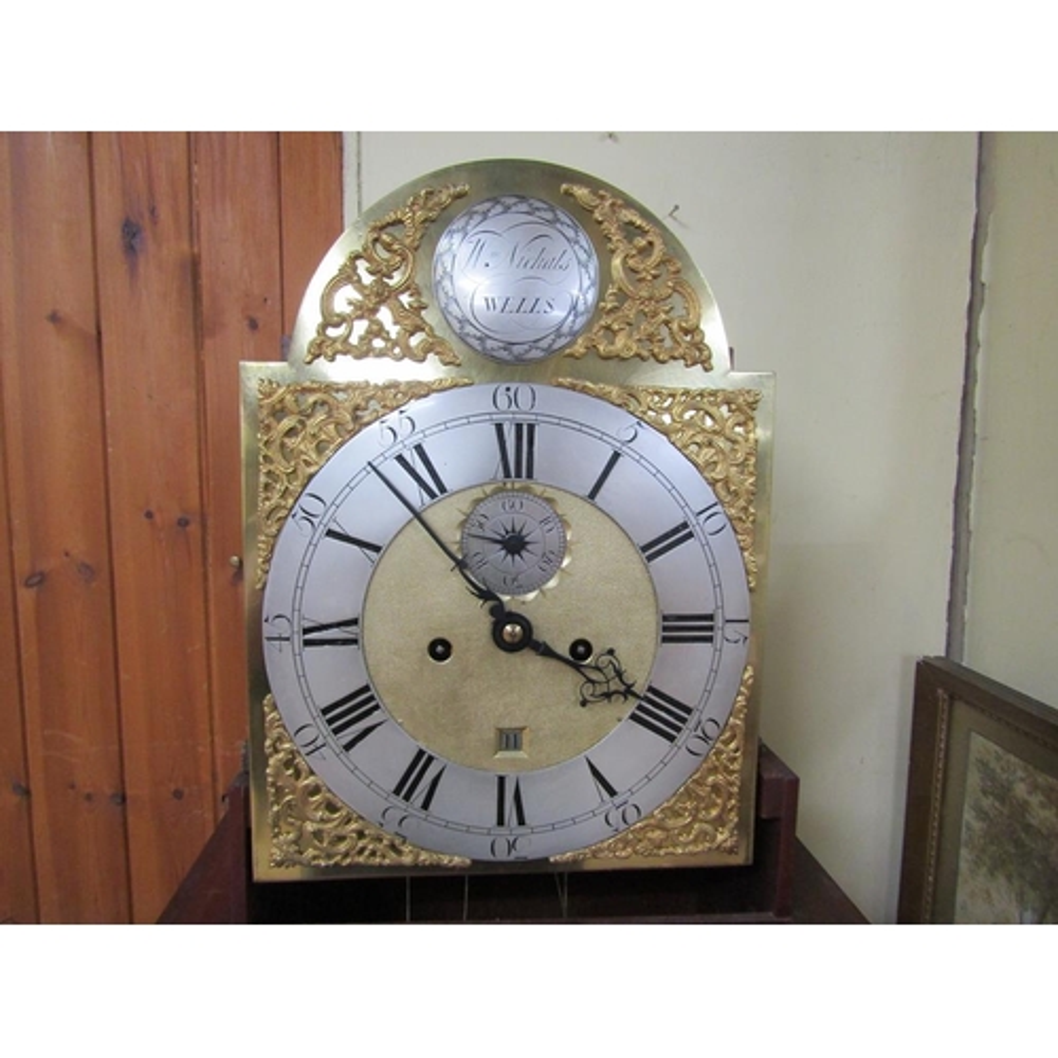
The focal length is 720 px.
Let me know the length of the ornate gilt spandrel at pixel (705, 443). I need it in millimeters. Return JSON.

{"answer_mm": 155}

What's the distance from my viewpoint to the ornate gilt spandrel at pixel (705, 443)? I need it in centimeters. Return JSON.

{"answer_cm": 42.2}

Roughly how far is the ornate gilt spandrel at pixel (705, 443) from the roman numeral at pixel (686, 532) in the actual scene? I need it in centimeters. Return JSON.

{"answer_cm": 5.3}

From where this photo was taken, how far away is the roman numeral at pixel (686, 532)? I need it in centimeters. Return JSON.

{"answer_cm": 42.2}

